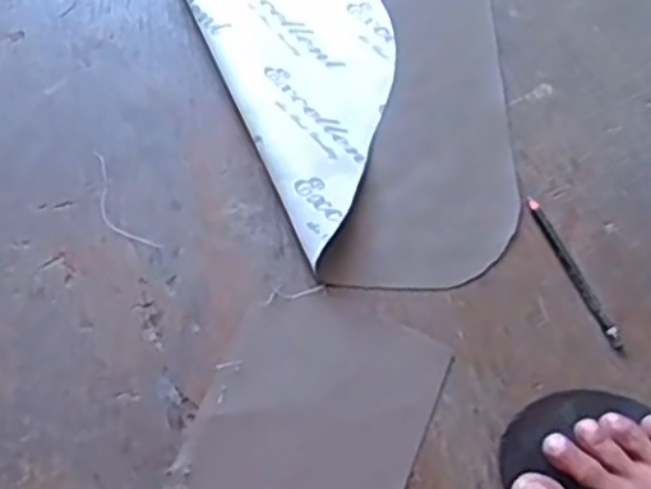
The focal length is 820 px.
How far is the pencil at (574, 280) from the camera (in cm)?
60.4
